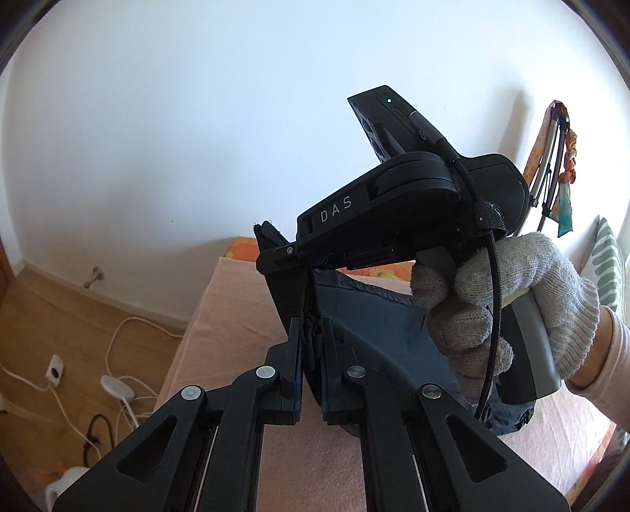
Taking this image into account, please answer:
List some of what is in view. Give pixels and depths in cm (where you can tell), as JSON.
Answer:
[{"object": "pants", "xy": [378, 327]}, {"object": "peach blanket", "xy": [236, 315], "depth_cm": 33.3}]

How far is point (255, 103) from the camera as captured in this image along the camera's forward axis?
1.151 feet

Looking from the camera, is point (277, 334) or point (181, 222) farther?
point (181, 222)

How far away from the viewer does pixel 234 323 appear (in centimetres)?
32.6

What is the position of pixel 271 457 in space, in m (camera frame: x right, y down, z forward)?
(-0.043, 0.207, 0.196)

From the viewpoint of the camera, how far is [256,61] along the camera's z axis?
30.2 cm

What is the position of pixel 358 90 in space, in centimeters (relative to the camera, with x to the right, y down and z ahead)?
(8.0, -29.6, 33.7)

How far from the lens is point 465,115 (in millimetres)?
341

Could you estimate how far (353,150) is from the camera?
16.03 inches

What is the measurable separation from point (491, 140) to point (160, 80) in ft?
2.234

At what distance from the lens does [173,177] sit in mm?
421

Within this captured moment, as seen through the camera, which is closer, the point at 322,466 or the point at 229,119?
the point at 322,466

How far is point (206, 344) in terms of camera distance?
0.308 metres

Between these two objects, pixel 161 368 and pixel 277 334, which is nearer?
pixel 277 334

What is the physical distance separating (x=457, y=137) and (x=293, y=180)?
0.344 metres

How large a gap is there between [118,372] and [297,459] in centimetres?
68.5

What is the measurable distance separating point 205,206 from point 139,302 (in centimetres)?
45.7

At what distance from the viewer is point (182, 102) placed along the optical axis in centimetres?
33.4
